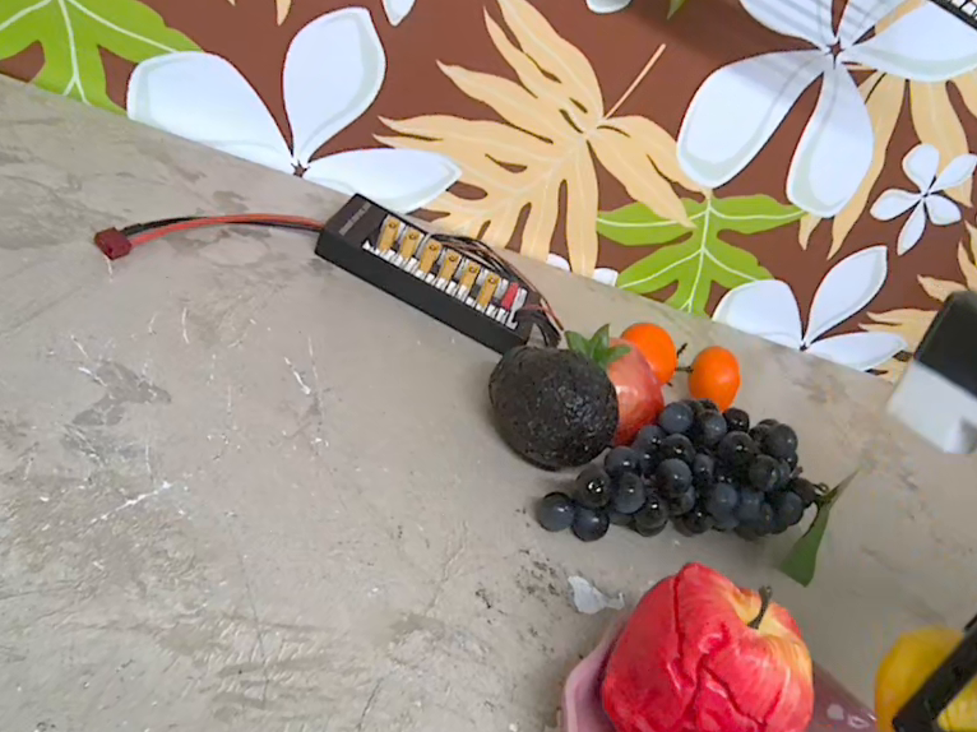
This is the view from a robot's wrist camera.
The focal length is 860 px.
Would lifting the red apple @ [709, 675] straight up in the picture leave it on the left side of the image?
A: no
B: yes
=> A: no
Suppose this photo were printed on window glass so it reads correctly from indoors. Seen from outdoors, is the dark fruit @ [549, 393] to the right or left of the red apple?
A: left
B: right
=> B: right
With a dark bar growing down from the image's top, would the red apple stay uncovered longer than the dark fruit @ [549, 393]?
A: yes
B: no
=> A: yes
